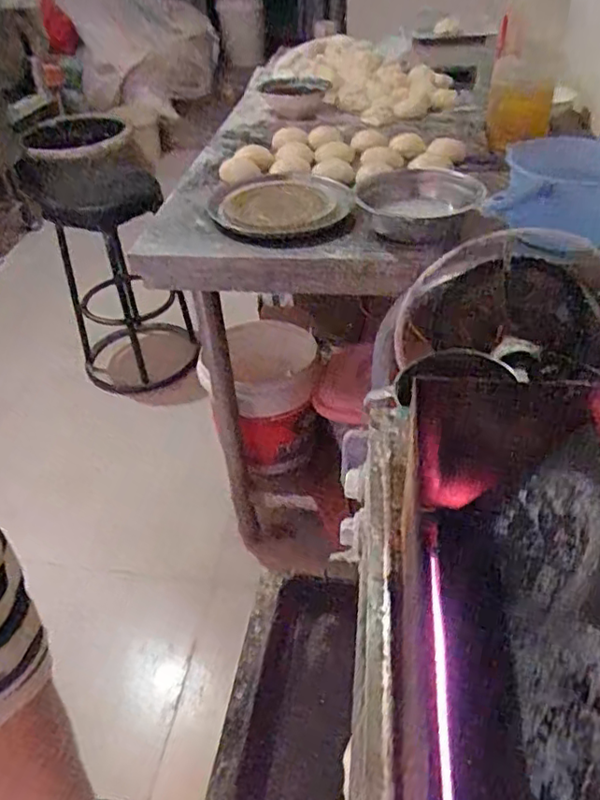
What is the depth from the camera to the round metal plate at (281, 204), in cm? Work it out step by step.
Edges: (208, 207), (354, 207)
Physical span across the view ≈ 24.2 cm
Span in pixels = 354 - 208 = 146 px
Focal length ≈ 610 px
Depth = focal length * physical span / span in pixels = 610 * 24.2 / 146 = 101.1 cm
